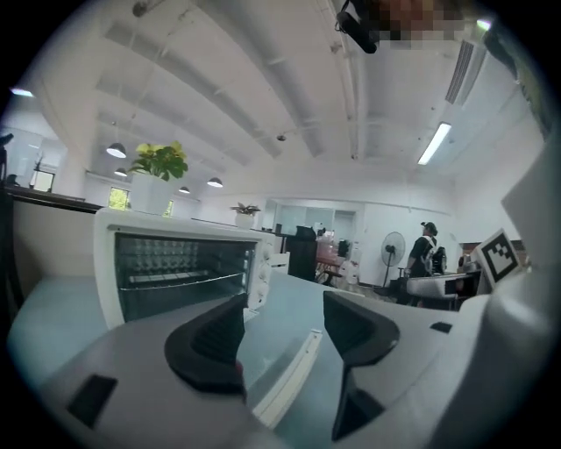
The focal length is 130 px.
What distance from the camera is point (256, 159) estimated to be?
14.663ft

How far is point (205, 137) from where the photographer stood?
3104 millimetres

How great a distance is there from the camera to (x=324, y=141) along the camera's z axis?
305.5 centimetres

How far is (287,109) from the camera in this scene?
215.7 centimetres

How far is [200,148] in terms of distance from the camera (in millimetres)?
3498

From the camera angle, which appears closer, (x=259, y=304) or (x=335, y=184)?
(x=259, y=304)

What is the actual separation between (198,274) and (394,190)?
400.3 centimetres

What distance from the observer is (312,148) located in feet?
11.11

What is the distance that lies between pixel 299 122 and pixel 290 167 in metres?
1.66

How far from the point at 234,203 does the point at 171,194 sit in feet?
16.46

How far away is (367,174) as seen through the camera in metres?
3.04

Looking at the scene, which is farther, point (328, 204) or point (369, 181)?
point (328, 204)

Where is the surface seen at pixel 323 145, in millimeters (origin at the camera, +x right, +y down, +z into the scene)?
(1119, -2286, 3212)

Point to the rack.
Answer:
[183, 281]

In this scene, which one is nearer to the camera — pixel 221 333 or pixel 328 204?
pixel 221 333

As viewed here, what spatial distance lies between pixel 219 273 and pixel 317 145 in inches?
155.65

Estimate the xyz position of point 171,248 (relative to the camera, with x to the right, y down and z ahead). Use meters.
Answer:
(-0.363, 0.067, 0.357)

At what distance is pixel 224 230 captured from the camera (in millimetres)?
261
